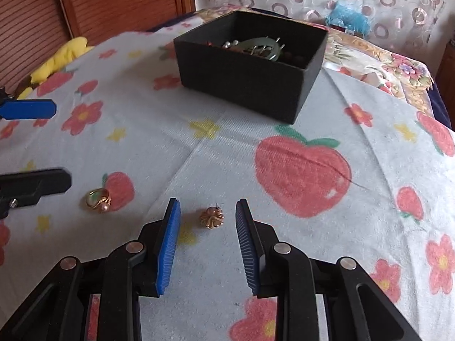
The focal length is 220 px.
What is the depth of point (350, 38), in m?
0.933
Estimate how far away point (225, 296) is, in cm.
10.6
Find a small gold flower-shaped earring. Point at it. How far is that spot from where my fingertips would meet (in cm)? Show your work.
Where the fingertips would meet: pixel (210, 212), depth ≈ 12.9 cm
Small gold flower-shaped earring: pixel (212, 217), depth ≈ 13.3 cm
Ahead = object depth − fingertip depth = 13.3 − 12.9 = 0.4 cm
Right of the fingertips ≈ 0.1 cm
Down from the fingertips ≈ 0.4 cm
Distance = √(ahead² + right² + down²) = √(0.4² + 0.1² + 0.4²) = 0.6 cm
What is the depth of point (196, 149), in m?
0.177
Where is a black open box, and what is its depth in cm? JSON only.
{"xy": [249, 78], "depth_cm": 17.7}
